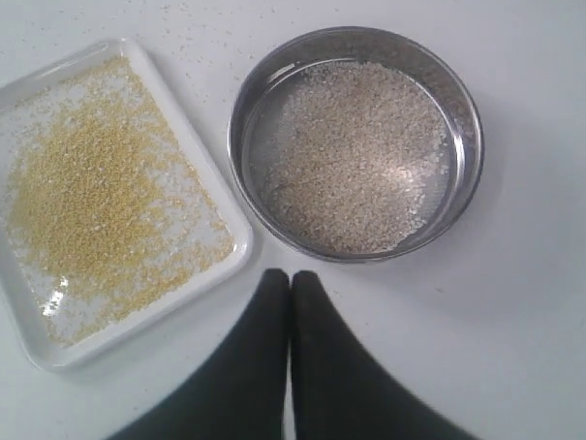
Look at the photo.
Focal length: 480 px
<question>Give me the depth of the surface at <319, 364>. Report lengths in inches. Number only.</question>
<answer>3.3</answer>
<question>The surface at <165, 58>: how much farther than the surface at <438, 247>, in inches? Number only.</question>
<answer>2.5</answer>
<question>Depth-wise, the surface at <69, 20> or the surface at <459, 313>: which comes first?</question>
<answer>surface at <459, 313></answer>
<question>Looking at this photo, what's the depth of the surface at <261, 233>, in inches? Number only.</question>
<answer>16.6</answer>
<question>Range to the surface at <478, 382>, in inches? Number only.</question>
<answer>15.0</answer>
